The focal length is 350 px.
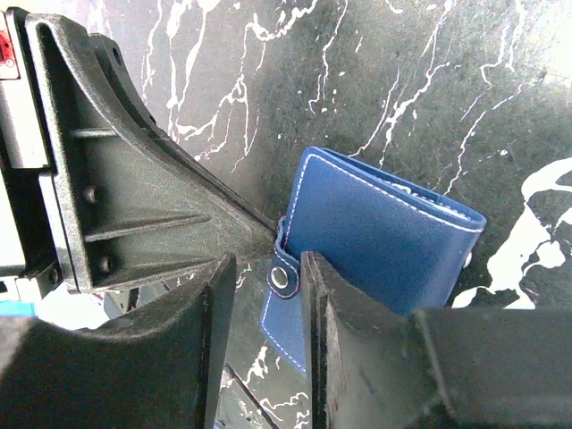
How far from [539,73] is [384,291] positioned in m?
0.084

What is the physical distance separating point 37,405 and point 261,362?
207 mm

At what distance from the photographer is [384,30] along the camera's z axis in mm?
132

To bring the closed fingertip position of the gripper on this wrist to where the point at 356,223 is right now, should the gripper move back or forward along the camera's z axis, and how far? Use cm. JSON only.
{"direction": "back", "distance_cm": 1.9}

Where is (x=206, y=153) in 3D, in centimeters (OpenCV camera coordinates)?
(-4.9, -4.0, 21.7)

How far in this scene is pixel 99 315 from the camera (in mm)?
414

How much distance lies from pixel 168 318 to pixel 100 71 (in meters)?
0.101

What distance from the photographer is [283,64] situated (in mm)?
165

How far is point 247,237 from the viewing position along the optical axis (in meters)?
0.157

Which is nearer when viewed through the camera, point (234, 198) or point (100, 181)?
point (100, 181)

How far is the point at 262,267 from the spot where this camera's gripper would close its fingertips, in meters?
0.056

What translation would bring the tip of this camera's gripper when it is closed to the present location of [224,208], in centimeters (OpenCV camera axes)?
(-1.8, -2.1, 0.2)

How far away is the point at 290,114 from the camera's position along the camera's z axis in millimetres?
168

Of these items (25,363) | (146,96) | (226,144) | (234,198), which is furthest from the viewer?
(146,96)

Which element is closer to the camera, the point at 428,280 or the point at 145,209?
the point at 428,280

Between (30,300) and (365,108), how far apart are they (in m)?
0.144

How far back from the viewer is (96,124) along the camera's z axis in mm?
128

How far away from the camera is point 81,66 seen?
0.381 feet

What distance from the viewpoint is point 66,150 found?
0.401 feet

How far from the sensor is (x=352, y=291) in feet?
0.316

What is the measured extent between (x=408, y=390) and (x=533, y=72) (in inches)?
4.36

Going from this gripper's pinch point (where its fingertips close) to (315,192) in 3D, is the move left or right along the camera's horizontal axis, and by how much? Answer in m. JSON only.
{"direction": "right", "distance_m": 0.020}

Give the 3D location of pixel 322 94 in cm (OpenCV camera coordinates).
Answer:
(1.6, -5.4, 15.5)

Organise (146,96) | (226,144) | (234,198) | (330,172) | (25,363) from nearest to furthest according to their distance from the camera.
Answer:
1. (25,363)
2. (330,172)
3. (234,198)
4. (226,144)
5. (146,96)

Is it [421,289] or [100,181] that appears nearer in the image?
[421,289]

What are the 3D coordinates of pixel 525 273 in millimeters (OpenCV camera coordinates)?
(80, 18, 117)

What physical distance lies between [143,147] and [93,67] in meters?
0.032
